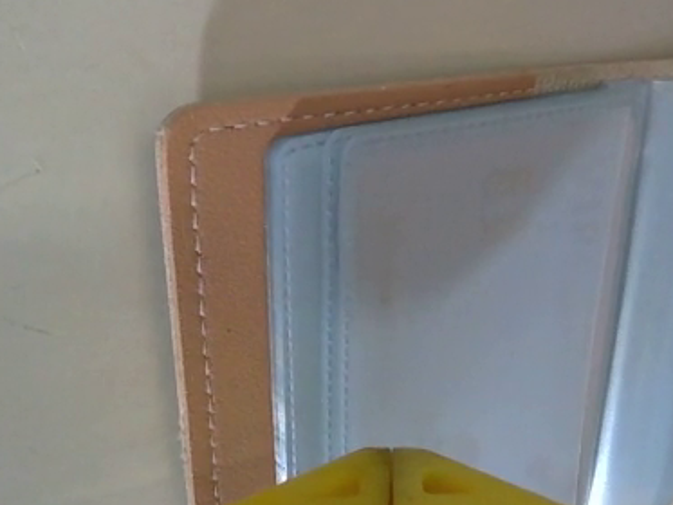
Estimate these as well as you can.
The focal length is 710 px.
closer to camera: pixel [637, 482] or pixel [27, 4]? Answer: Pixel [27, 4], by the look of it.
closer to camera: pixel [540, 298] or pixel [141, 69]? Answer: Pixel [141, 69], by the look of it.
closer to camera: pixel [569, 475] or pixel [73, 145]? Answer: Pixel [73, 145], by the look of it.
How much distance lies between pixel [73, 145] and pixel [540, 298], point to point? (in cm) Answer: It's about 7.5 cm.
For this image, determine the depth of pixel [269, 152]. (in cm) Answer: It's 8.9 cm away.
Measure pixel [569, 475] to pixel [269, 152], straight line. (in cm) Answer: 9.3 cm
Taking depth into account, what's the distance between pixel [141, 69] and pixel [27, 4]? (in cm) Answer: Somewhere around 1.3 cm.
